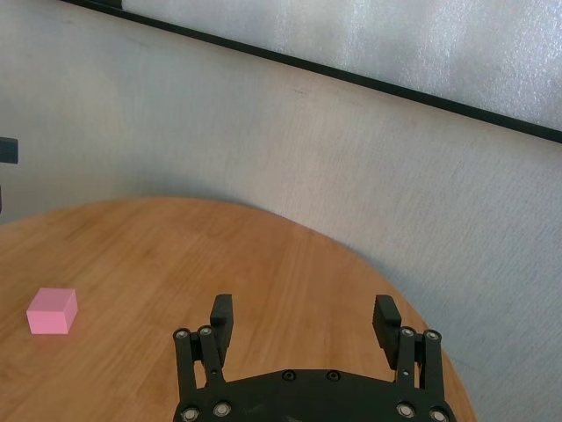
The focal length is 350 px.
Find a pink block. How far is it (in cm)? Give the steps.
Pixel: (54, 308)
Endpoints: (51, 288), (51, 333)
Apparent size = 333 − 288 = 45 px
True size ≈ 4.1 cm
Depth = focal length × true size ÷ apparent size = 350 × 4.1 ÷ 45 = 31.9 cm
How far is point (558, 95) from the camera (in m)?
0.346
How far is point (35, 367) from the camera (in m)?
0.296
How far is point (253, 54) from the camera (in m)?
0.470
